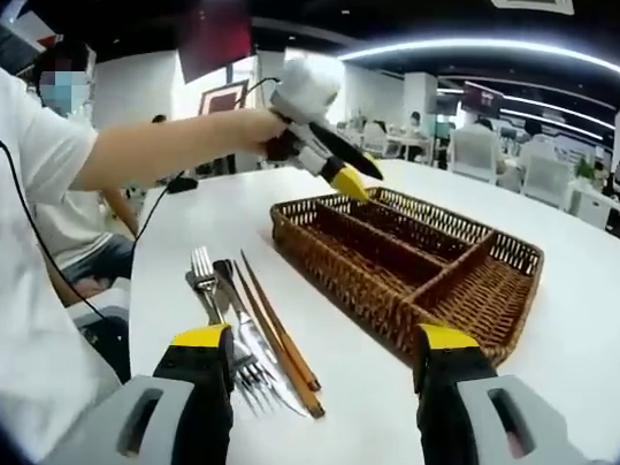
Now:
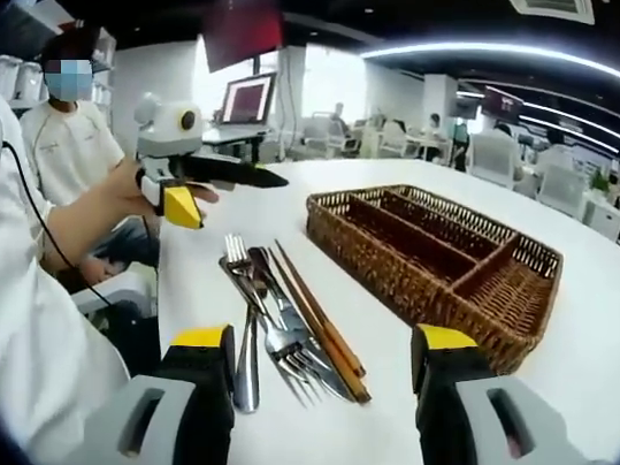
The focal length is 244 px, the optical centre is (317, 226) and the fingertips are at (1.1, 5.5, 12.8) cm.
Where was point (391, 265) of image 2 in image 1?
[349, 275]
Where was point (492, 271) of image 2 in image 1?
[465, 273]
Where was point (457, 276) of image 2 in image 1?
[420, 283]
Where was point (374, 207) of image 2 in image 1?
[339, 213]
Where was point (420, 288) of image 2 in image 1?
[378, 298]
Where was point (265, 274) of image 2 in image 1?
[228, 287]
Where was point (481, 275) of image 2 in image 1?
[450, 279]
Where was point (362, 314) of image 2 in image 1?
[322, 326]
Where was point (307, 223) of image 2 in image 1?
[273, 233]
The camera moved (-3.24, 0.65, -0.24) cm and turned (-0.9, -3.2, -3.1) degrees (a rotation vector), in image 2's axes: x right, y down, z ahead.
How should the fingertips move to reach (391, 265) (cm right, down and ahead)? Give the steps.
Same point in image 1: (349, 275)
Lens distortion: too large to triangulate
Depth by eye ~ 23.6 cm
Right of the camera ~ 7.5 cm
Down from the camera ~ 3.9 cm
Offset = (right, down, depth) - fingertips = (7.5, 3.9, 23.6) - (1.1, 5.5, 12.8) = (6.4, -1.6, 10.8) cm
If I closed now, would that point be between the fingertips? no
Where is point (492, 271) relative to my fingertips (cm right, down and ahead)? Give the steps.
Same point in image 1: (465, 273)
Lens distortion: too large to triangulate
Depth by eye ~ 26.1 cm
Right of the camera ~ 23.5 cm
Down from the camera ~ 5.9 cm
Offset = (right, down, depth) - fingertips = (23.5, 5.9, 26.1) - (1.1, 5.5, 12.8) = (22.4, 0.4, 13.3) cm
If I closed now, would that point be between the fingertips? no
